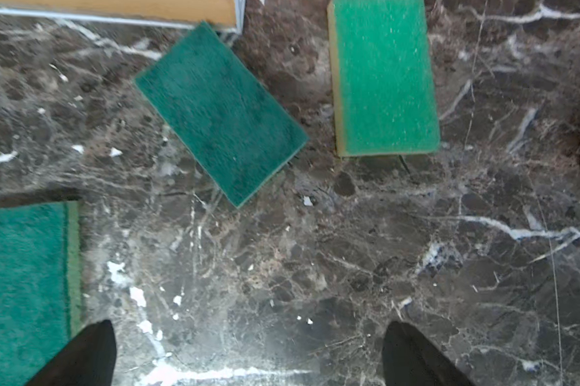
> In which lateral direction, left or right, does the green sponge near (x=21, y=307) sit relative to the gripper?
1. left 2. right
1
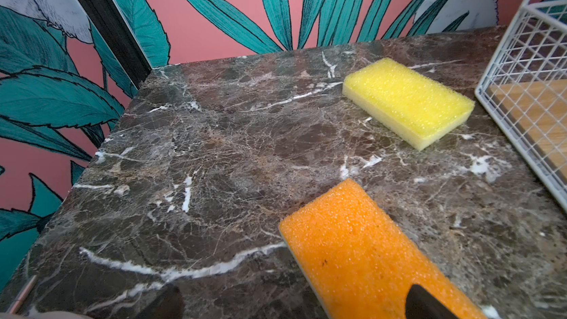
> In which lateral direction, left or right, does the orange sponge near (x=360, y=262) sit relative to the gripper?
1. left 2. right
2
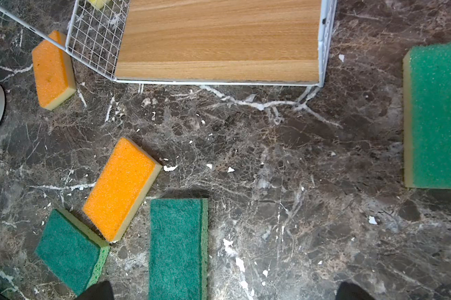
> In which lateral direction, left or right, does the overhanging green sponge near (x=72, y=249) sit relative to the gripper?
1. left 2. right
1
